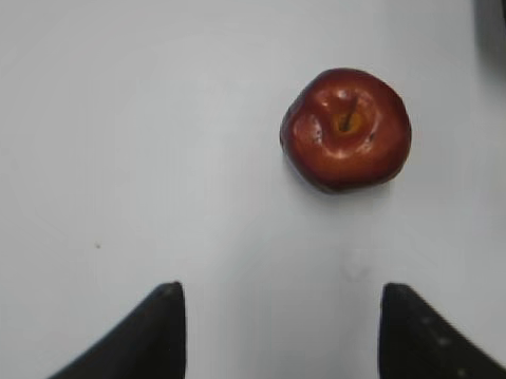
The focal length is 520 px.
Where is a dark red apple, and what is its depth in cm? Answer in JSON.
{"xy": [345, 129], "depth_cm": 29.8}
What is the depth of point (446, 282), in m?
0.35
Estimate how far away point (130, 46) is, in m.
0.38
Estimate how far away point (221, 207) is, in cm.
36.2
